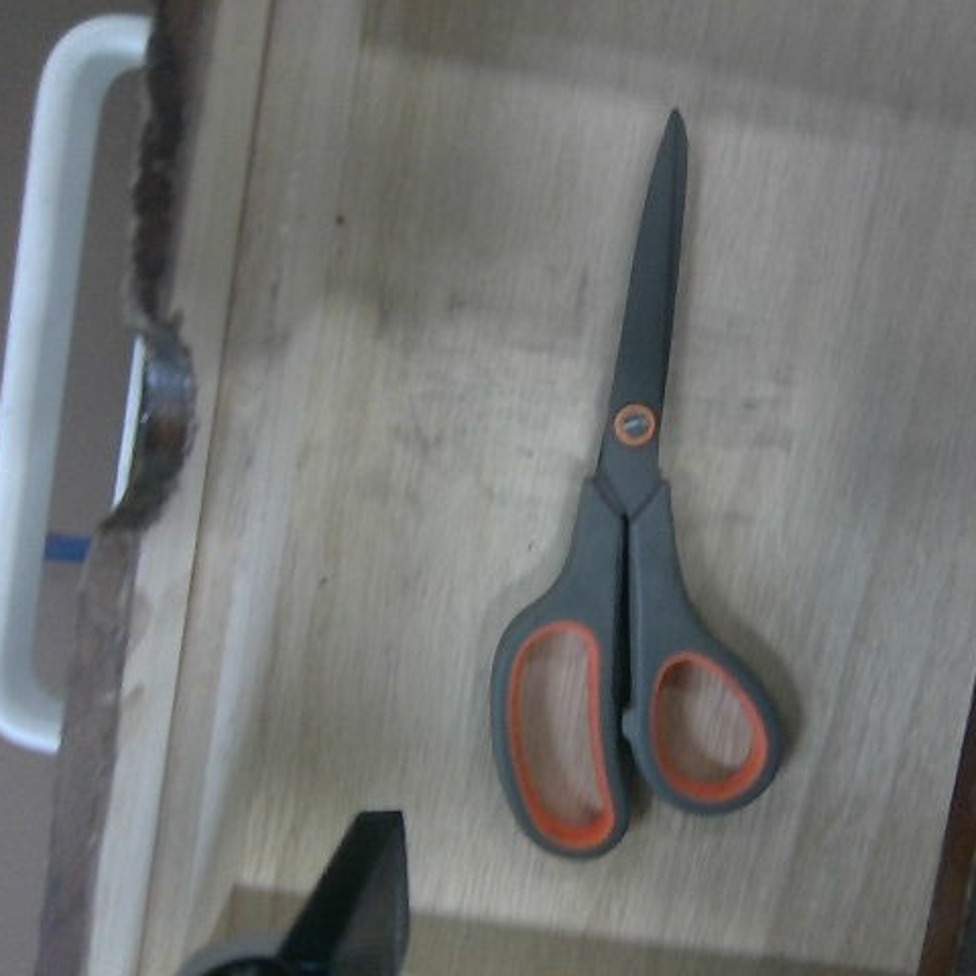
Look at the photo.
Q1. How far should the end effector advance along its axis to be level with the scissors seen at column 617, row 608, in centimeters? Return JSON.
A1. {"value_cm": 10}

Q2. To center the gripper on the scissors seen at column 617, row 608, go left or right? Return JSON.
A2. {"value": "left"}

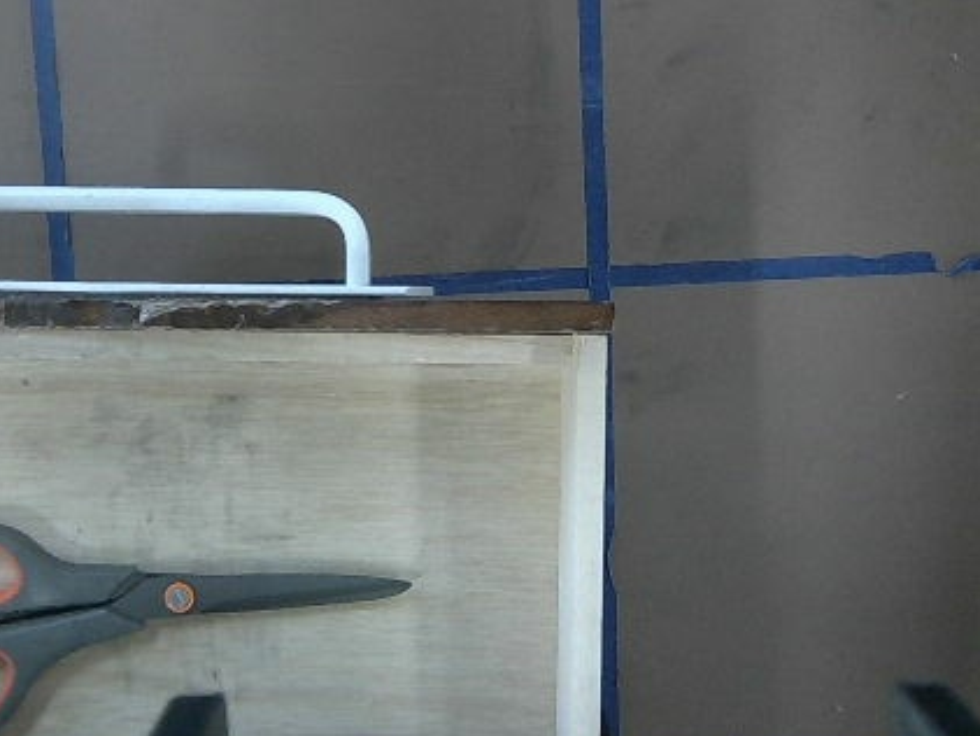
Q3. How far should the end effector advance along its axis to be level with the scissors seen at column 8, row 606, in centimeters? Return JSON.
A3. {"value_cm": 21}

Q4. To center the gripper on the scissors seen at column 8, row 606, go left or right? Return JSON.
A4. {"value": "left"}

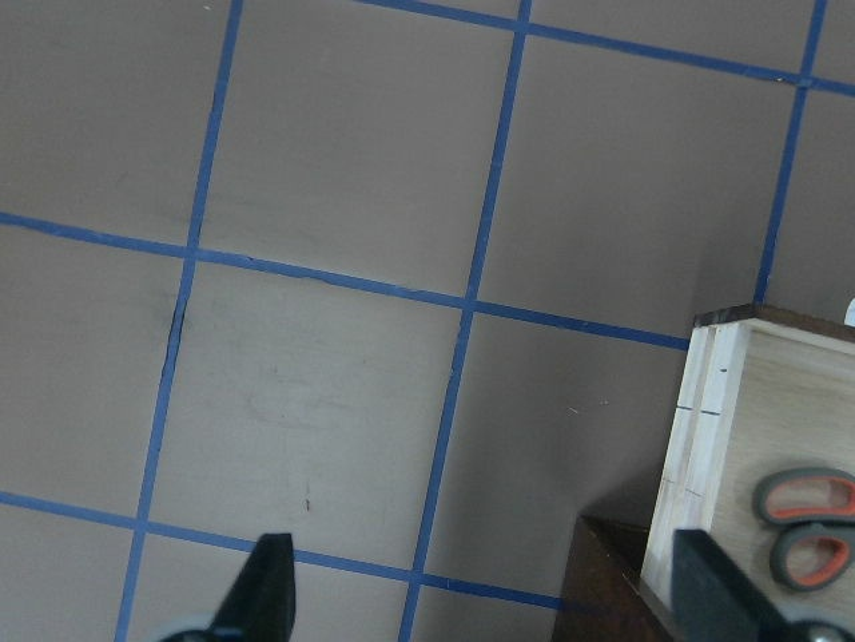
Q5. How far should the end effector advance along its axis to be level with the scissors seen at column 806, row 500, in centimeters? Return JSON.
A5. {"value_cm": 24}

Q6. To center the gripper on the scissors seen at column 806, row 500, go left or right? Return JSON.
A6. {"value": "right"}

